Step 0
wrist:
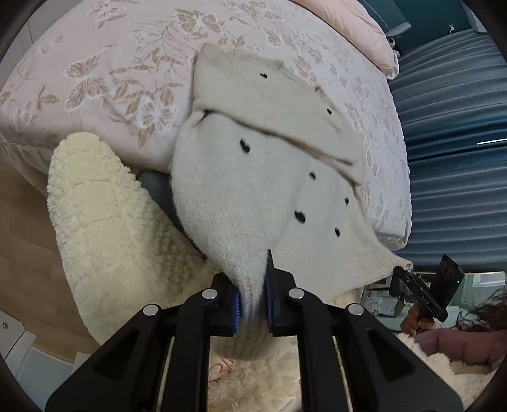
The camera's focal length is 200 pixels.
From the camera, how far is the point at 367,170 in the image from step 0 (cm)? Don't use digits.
Fifty-nine centimetres
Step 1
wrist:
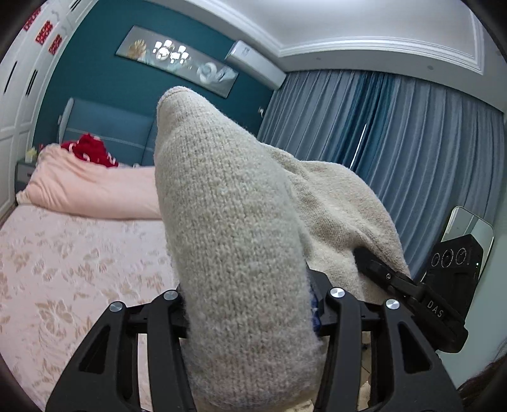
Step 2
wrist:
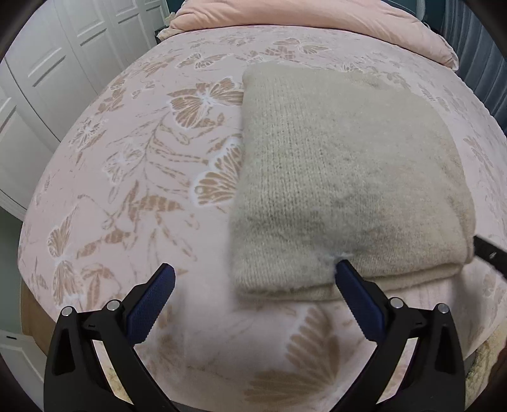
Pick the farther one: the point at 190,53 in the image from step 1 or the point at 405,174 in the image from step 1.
The point at 190,53 in the image from step 1
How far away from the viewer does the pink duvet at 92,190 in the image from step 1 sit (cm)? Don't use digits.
Eighty centimetres
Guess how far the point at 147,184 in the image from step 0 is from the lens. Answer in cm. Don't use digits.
Twenty-eight centimetres
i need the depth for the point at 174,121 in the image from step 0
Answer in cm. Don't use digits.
Twenty-seven centimetres
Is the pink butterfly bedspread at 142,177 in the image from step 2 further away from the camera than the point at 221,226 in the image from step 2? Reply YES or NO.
YES
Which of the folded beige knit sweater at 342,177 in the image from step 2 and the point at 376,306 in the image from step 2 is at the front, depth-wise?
The point at 376,306 in the image from step 2
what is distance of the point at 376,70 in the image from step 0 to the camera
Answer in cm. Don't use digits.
One hundred two centimetres
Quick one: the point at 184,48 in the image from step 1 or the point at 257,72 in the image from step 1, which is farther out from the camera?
The point at 257,72 in the image from step 1
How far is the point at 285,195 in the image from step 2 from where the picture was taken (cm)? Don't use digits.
Nine centimetres
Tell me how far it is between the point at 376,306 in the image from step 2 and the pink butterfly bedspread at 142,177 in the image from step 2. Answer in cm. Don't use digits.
Twenty-three centimetres
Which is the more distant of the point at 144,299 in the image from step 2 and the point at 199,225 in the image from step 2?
The point at 199,225 in the image from step 2
